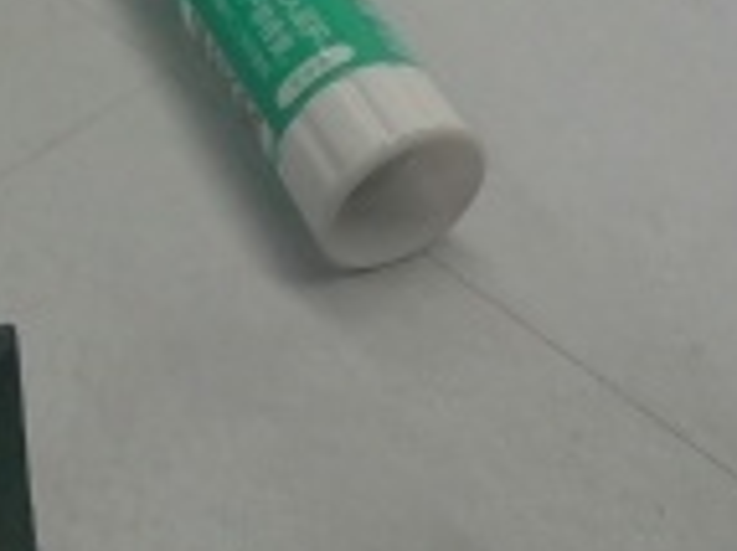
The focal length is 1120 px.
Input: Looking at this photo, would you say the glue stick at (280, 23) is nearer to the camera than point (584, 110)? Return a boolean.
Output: True
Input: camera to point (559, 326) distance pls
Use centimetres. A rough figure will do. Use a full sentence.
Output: Point (559, 326) lies at roughly 16 centimetres from the camera.
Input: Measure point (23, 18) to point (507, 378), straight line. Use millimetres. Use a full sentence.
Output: The vector from point (23, 18) to point (507, 378) has a length of 102 millimetres.
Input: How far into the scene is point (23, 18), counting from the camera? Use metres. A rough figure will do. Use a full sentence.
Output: In this image, the depth of point (23, 18) is roughly 0.19 metres.
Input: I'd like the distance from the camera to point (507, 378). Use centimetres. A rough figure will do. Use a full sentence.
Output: Point (507, 378) appears at a camera distance of 15 centimetres.
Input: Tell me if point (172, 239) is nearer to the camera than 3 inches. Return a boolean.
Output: False
